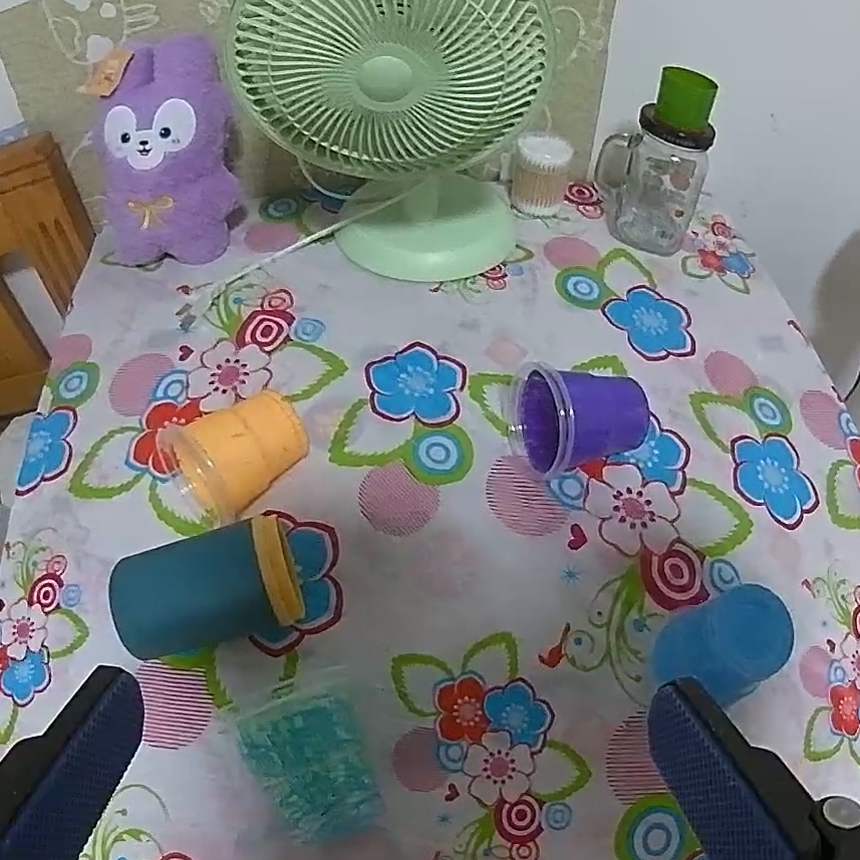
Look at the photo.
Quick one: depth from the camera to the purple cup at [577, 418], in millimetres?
That's 364 mm.
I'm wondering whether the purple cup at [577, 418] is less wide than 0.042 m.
no
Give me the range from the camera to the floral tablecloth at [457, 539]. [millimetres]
398 mm from the camera.
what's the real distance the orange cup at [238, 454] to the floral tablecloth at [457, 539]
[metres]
Roughly 0.15 m in a straight line.
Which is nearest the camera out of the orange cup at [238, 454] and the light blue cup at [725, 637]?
The light blue cup is nearer.
